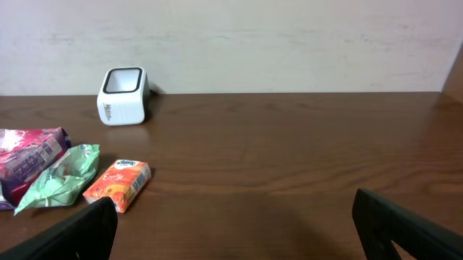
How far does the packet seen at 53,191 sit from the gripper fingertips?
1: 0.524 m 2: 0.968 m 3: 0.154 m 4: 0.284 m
4
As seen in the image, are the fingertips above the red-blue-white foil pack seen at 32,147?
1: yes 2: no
2
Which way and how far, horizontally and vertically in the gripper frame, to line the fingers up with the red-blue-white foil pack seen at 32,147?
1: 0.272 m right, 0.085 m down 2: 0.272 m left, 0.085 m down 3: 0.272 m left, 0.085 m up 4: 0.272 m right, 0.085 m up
2
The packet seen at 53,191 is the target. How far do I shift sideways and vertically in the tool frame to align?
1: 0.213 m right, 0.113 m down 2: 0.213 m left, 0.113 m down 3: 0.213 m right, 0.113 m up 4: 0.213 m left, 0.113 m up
2
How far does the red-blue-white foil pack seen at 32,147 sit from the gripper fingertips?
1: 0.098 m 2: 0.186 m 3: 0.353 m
3
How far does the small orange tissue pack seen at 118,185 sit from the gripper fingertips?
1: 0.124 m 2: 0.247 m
2
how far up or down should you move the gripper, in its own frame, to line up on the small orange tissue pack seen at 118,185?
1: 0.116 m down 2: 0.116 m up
1
